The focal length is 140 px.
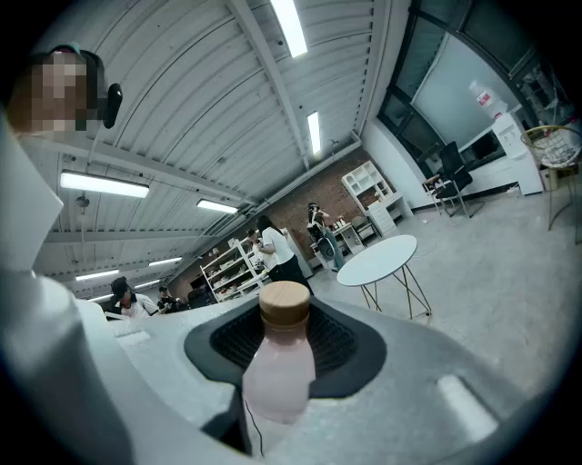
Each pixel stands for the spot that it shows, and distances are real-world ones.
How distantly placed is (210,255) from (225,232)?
39.61 inches

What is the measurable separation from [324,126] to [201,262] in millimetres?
5929

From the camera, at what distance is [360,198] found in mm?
3719

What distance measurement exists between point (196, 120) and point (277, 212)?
3.342 m

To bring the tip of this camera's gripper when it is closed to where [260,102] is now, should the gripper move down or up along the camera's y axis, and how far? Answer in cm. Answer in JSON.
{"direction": "up", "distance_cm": 188.8}

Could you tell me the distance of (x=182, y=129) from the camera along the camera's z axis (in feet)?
4.229

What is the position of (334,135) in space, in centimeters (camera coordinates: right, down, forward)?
(125.7, -254.4, 322.7)

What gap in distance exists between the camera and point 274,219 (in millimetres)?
4459

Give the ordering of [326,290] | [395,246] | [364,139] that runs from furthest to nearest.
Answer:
[364,139] > [326,290] > [395,246]

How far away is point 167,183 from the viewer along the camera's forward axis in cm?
185.8

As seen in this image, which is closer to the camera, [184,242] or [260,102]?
[260,102]

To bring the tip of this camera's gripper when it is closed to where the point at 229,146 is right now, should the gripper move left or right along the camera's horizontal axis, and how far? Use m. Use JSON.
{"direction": "left", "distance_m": 0.994}

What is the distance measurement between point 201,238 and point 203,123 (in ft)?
13.908

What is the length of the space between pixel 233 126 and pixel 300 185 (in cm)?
280.5

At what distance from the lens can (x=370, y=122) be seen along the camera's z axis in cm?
264.8

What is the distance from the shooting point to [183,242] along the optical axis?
13.231 ft

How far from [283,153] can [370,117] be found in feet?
7.945

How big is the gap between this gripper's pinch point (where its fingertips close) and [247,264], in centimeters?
423.0

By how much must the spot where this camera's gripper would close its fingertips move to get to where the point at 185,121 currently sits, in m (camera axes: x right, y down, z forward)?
(-1.282, -1.415, 1.114)

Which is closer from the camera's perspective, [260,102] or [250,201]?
[260,102]

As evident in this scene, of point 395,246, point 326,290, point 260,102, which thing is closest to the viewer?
point 395,246

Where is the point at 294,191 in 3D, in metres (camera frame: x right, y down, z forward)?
(0.193, -1.204, 4.284)

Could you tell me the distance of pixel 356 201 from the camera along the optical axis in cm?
362.7

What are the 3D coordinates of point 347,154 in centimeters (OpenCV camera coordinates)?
(188.9, -234.7, 384.3)

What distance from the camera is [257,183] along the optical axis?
3.655 metres

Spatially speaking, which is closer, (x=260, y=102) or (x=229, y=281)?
(x=260, y=102)

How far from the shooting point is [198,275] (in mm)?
4762
